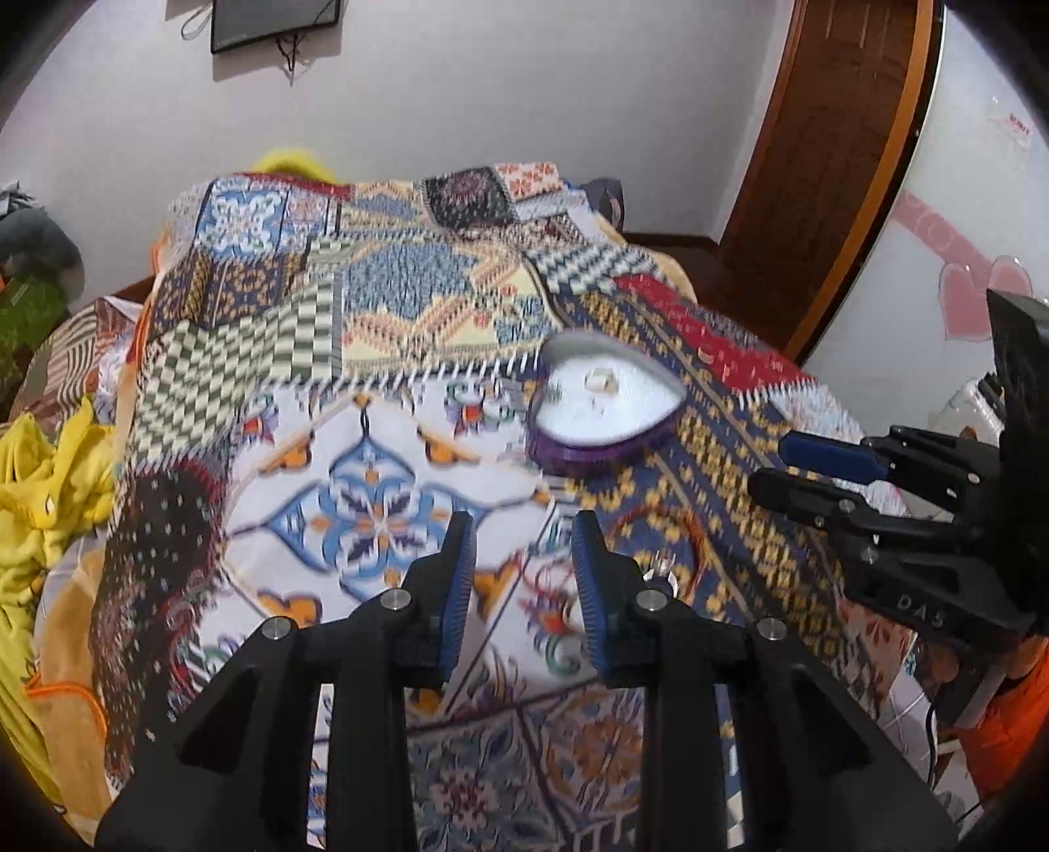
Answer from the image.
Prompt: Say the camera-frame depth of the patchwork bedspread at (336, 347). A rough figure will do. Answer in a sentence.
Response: Seen from the camera, the patchwork bedspread at (336, 347) lies at a depth of 27 centimetres.

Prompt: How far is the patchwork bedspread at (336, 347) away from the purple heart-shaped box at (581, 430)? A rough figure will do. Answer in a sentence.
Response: As the crow flies, the patchwork bedspread at (336, 347) to the purple heart-shaped box at (581, 430) is 18 centimetres.

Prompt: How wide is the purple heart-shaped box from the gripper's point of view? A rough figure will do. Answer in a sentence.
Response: The real-world width of the purple heart-shaped box is close to 9 centimetres.

